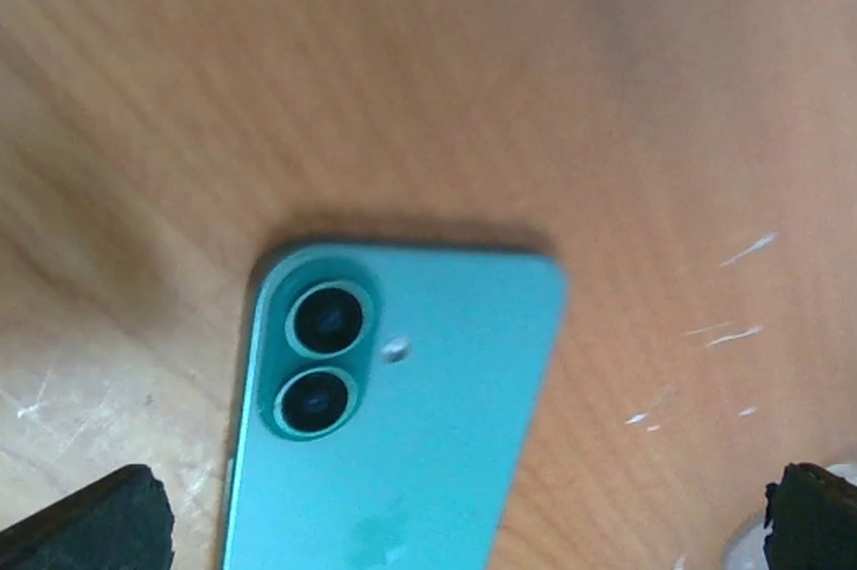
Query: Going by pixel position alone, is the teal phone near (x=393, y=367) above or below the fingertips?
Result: above
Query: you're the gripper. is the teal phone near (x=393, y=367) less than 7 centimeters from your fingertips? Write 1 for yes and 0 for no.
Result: 1
